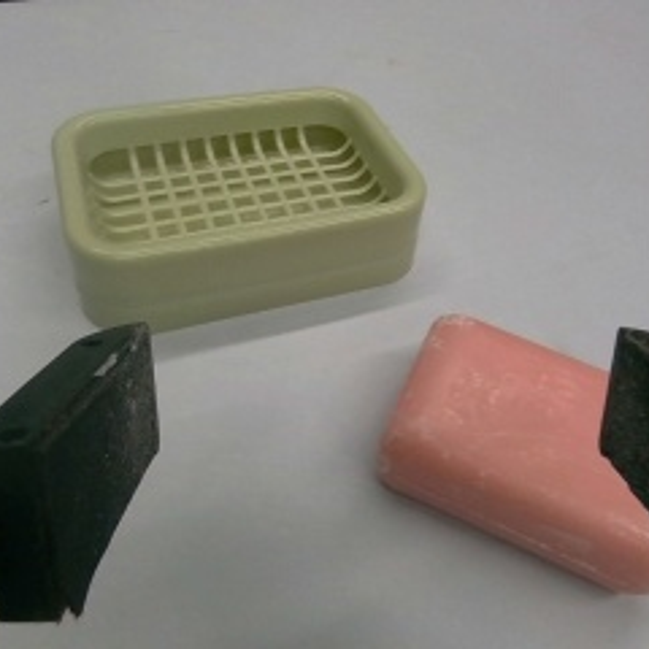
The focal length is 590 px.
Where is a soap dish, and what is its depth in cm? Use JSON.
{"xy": [244, 198], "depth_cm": 21.8}
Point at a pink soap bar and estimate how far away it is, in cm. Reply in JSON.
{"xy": [490, 452], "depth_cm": 14.4}
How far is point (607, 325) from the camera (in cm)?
21.6
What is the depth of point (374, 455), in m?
0.173
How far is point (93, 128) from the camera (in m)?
0.214
